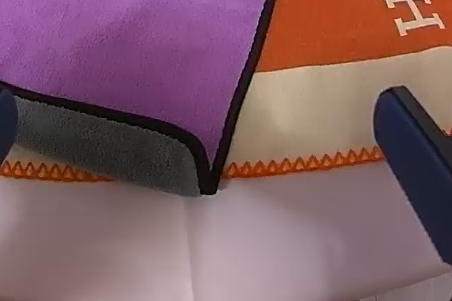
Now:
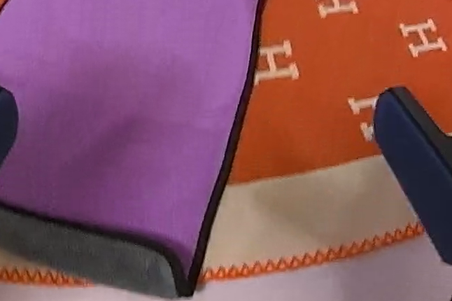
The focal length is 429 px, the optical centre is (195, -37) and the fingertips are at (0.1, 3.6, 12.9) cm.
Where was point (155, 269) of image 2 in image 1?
[176, 160]
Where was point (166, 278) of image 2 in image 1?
[188, 170]
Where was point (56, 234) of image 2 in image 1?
[68, 119]
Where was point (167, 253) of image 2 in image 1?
[190, 142]
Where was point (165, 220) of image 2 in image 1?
[188, 106]
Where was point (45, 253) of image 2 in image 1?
[55, 141]
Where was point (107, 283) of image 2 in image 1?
[122, 177]
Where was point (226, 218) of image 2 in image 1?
[253, 108]
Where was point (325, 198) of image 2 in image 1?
[359, 92]
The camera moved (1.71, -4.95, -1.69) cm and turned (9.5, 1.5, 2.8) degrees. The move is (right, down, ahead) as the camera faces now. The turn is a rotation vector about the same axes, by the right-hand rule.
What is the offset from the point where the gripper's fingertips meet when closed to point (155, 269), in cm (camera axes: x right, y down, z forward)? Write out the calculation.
Match in image 1: (176, 160)
Lens distortion: too large to triangulate
Depth by eye ≈ 24.2 cm
Right of the camera ≈ -2.8 cm
Down from the camera ≈ 21.2 cm
Offset = (right, down, depth) − fingertips = (-2.8, 21.2, 24.2) − (0.1, 3.6, 12.9) = (-2.9, 17.6, 11.3) cm
Is that point where the fingertips would close? no
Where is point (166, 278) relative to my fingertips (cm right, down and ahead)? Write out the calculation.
Match in image 1: (188, 170)
Lens distortion: too large to triangulate
Depth by eye ≈ 23.7 cm
Right of the camera ≈ -2.0 cm
Down from the camera ≈ 21.7 cm
Offset = (right, down, depth) − fingertips = (-2.0, 21.7, 23.7) − (0.1, 3.6, 12.9) = (-2.1, 18.1, 10.8) cm
Is that point where the fingertips would close? no
